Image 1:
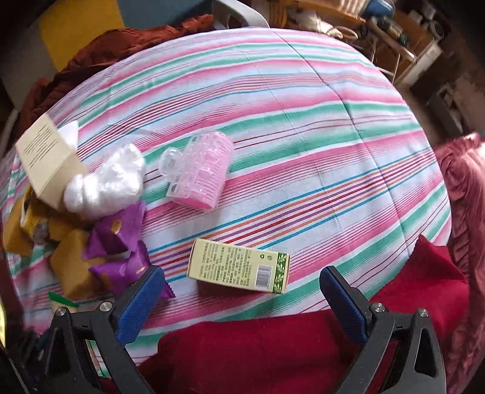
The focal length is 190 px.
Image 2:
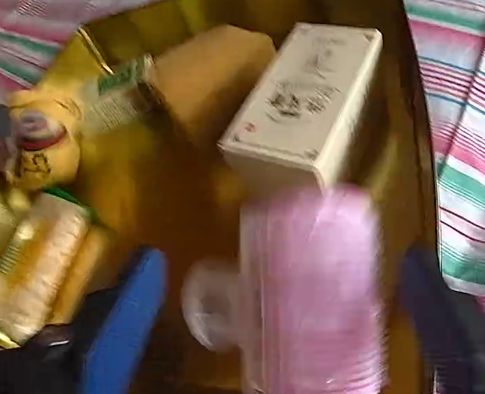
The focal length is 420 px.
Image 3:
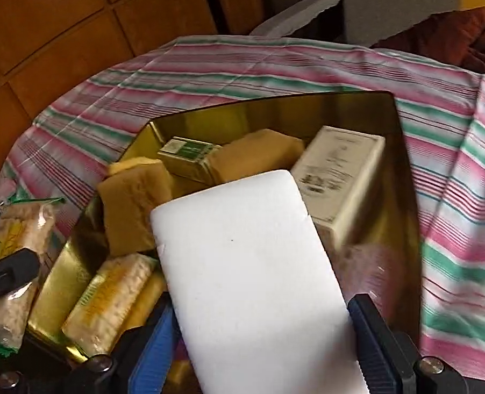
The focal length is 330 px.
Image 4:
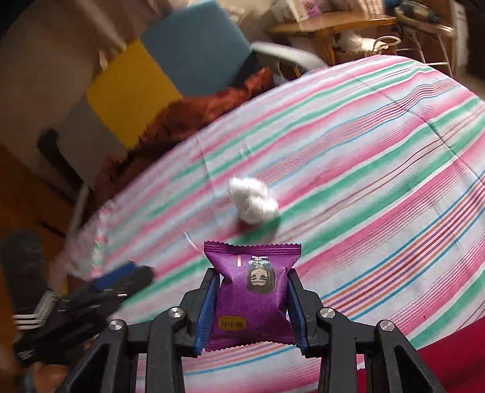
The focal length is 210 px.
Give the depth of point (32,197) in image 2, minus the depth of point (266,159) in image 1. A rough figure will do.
4 inches.
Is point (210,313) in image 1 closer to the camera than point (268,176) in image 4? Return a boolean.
True
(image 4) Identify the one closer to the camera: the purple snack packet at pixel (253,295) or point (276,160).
The purple snack packet at pixel (253,295).
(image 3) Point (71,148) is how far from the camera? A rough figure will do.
Around 21 inches.
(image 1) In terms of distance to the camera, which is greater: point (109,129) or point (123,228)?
Point (109,129).
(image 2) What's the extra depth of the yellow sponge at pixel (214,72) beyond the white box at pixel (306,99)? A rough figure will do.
Around 2 inches.
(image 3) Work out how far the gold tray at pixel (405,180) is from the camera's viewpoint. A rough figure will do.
Around 8 inches.
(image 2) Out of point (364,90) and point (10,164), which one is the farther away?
Point (10,164).
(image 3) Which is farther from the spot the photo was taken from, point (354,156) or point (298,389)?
Point (354,156).
